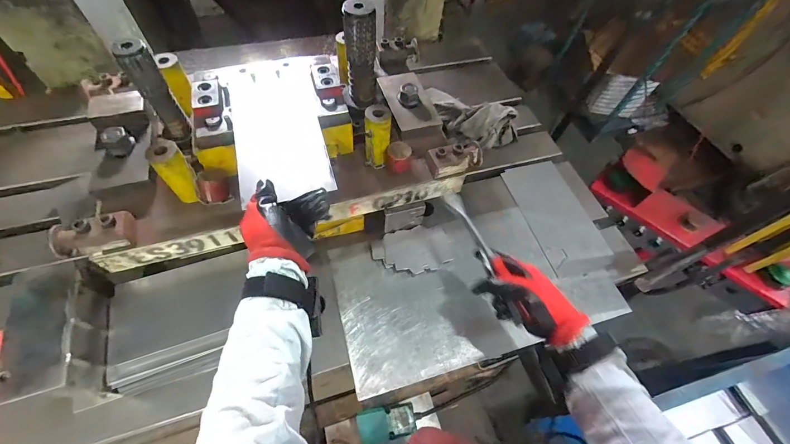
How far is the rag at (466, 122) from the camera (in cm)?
78.2
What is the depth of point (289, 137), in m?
0.492
